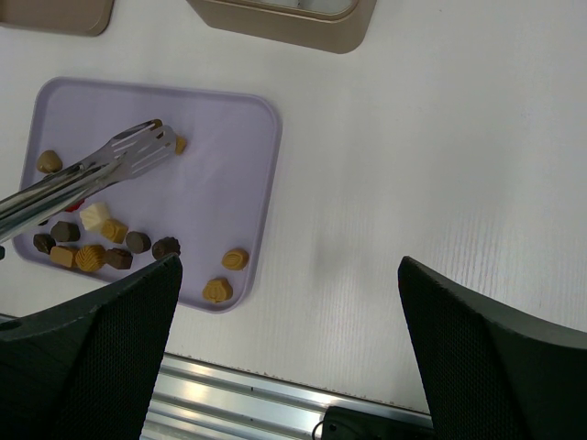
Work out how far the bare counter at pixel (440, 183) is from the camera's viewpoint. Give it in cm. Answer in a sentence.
From the lens, the bare counter at pixel (440, 183) is about 31.7cm away.
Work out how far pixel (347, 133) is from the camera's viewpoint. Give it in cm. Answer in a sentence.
From the lens, pixel (347, 133) is about 34.0cm away.
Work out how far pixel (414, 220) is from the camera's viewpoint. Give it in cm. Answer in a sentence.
From the lens, pixel (414, 220) is about 32.1cm away.
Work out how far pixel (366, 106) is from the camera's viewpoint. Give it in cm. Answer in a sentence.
From the lens, pixel (366, 106) is about 33.7cm away.
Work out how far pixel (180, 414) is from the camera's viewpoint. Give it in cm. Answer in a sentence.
From the lens, pixel (180, 414) is about 37.0cm away.
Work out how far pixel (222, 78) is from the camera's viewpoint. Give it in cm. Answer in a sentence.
From the lens, pixel (222, 78) is about 37.6cm away.
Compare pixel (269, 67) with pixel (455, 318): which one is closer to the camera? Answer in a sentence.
From the camera's viewpoint, the closer of pixel (269, 67) and pixel (455, 318) is pixel (455, 318).
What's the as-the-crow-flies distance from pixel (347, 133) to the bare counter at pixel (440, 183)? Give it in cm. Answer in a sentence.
As the crow flies, pixel (347, 133) to the bare counter at pixel (440, 183) is 9.7cm.
